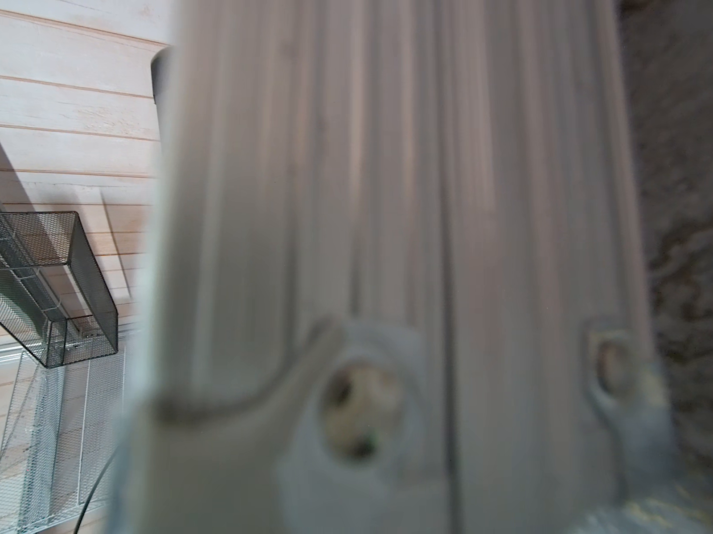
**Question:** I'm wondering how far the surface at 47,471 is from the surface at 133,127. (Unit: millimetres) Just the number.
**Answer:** 684

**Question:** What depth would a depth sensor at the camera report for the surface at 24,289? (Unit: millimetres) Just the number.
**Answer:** 495

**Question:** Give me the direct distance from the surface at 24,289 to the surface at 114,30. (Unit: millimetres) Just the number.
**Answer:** 444

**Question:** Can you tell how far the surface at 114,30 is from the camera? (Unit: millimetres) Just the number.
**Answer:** 373

